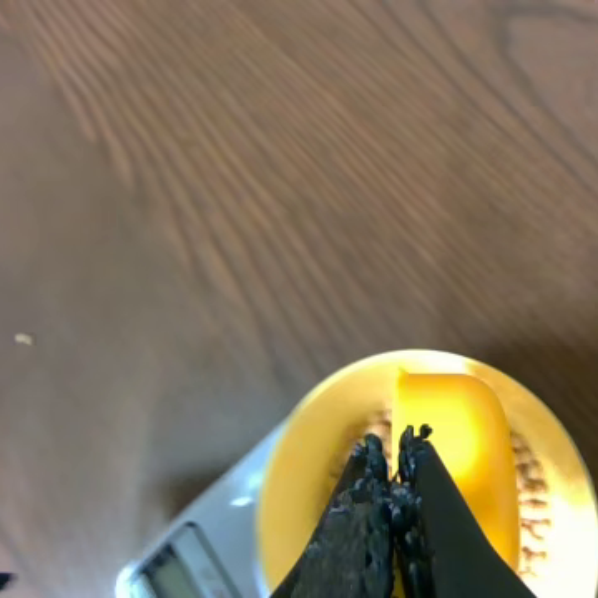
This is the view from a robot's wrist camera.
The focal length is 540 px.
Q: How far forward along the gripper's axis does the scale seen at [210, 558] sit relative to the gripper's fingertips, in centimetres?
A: 11.5
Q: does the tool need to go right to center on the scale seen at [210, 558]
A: no
